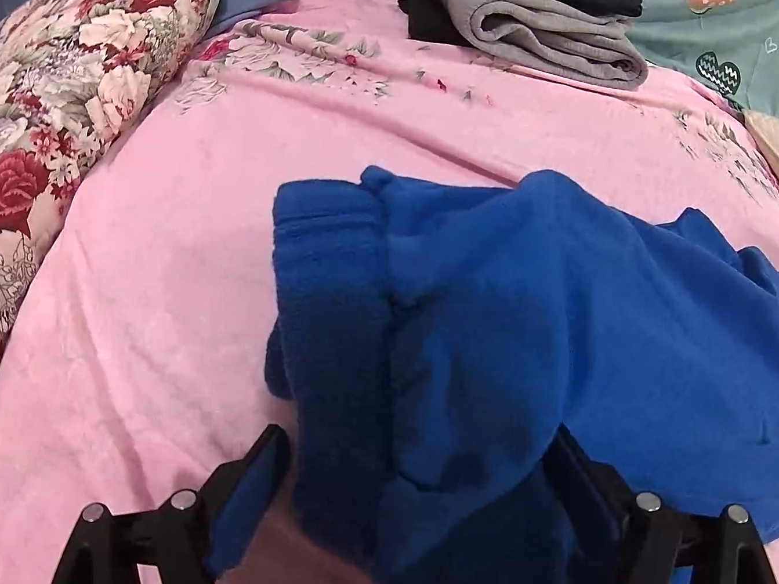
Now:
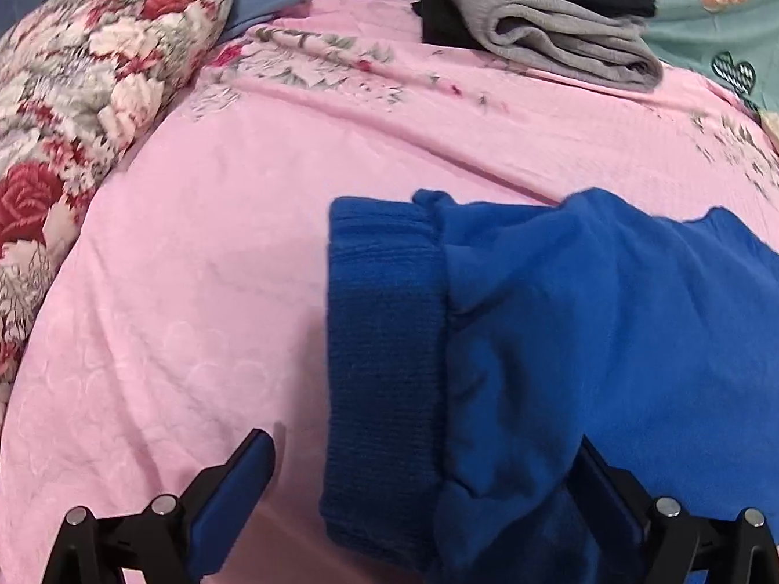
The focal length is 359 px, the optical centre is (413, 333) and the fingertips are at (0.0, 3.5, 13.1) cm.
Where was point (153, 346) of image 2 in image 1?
[135, 335]
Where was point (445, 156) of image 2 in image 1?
[430, 147]
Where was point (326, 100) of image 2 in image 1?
[313, 92]
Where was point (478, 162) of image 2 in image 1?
[462, 154]
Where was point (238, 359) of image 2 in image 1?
[221, 346]
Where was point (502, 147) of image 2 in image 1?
[486, 139]
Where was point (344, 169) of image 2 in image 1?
[328, 160]
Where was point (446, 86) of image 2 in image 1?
[431, 81]
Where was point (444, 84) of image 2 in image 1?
[430, 79]
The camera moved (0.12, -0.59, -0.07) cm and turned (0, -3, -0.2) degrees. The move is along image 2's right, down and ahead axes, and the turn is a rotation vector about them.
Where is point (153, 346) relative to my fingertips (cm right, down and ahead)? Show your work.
Same point in image 1: (135, 335)
Lens distortion: too large to triangulate
Depth by eye ≈ 13.9 cm
Right of the camera ≈ -12.5 cm
Down from the camera ≈ 0.6 cm
From the fingertips = (right, down, depth) - fingertips = (-12.5, 0.6, 13.9) - (0.0, 3.5, 13.1) = (-12.5, -2.9, 0.8) cm
Between the fingers? no
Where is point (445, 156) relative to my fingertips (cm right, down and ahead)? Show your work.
Same point in image 1: (430, 147)
Lens distortion: too large to triangulate
Depth by eye ≈ 20.2 cm
Right of the camera ≈ 2.0 cm
Down from the camera ≈ -10.9 cm
From the fingertips = (right, down, depth) - fingertips = (2.0, -10.9, 20.2) - (0.0, 3.5, 13.1) = (2.0, -14.4, 7.1) cm
Between the fingers? no
